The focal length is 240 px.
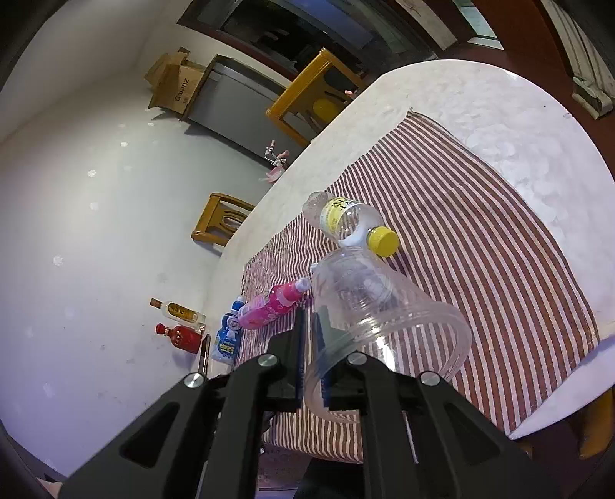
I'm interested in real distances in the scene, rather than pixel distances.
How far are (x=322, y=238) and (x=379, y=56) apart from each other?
2716 mm

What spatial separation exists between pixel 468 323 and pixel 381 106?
0.510 meters

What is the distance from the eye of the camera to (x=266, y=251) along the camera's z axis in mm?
616

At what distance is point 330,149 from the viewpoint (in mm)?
590

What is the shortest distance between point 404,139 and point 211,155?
1.765 m

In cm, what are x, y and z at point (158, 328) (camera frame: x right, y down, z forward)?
(-61.5, 30.4, 76.8)

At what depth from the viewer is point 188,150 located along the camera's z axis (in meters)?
1.541

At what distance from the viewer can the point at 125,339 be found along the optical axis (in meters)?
0.720

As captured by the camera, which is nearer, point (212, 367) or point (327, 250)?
point (327, 250)

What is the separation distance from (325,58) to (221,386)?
988 millimetres

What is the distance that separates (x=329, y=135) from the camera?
2.121ft

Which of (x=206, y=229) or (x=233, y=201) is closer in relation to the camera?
(x=206, y=229)

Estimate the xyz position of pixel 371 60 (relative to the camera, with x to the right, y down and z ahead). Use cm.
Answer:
(67.4, -215.7, 191.6)

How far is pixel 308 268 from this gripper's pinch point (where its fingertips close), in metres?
0.276

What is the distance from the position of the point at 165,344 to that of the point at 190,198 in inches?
36.09

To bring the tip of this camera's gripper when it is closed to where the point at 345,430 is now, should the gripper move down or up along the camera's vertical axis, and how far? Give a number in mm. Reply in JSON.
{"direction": "down", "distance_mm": 156}

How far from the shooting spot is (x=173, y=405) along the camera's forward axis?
0.048m

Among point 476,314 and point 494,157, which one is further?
point 494,157

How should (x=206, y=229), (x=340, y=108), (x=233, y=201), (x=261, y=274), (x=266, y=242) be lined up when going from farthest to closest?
(x=233, y=201), (x=206, y=229), (x=340, y=108), (x=266, y=242), (x=261, y=274)

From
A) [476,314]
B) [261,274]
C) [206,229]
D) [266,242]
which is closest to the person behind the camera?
[476,314]

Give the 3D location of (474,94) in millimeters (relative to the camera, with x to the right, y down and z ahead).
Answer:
(256, -248, 235)

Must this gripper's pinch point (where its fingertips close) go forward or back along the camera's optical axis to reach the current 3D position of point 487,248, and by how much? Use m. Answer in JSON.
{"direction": "forward", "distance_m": 0.042}

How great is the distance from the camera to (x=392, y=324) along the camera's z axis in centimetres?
7.1

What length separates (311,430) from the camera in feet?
0.759

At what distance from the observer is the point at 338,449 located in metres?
0.189

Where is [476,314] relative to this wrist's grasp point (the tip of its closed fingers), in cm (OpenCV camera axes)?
(13.8, 1.5, 2.8)

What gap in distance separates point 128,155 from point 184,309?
115.4cm
